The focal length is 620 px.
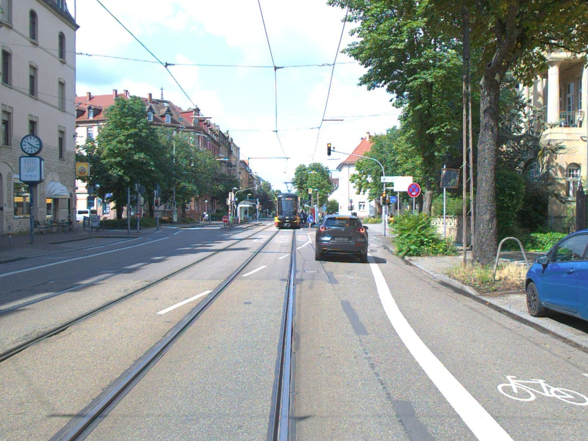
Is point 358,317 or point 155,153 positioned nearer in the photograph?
point 358,317

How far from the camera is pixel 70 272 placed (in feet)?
55.9

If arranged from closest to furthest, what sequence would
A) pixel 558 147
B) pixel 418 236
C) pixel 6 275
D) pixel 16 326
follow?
pixel 16 326 < pixel 6 275 < pixel 418 236 < pixel 558 147

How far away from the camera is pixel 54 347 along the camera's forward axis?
7.36 meters

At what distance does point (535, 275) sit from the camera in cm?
1022

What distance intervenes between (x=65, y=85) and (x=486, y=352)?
150ft

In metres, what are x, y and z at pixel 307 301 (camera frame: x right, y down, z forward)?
(0.25, 1.38, 11.20)

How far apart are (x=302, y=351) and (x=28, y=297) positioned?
6.83 metres

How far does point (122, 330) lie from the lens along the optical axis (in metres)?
8.28

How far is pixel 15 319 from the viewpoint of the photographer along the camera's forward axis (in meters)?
9.30

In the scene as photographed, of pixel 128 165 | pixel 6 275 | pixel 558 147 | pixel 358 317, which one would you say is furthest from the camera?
pixel 128 165

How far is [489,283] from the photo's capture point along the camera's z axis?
45.1 feet

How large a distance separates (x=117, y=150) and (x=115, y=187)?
5110mm

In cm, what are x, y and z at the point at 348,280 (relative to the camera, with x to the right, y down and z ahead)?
(130, 137, 1488)

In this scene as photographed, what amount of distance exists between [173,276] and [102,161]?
52850 millimetres

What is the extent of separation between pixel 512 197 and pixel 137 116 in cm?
4965

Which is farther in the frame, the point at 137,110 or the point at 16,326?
the point at 137,110

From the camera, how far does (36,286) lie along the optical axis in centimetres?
1386

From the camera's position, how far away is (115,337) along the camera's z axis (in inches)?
311

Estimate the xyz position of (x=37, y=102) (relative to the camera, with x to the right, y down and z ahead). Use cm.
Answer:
(-1708, -750, 4205)

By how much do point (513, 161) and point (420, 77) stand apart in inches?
471

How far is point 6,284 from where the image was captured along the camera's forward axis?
14.2 metres

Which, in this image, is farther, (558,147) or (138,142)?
(138,142)
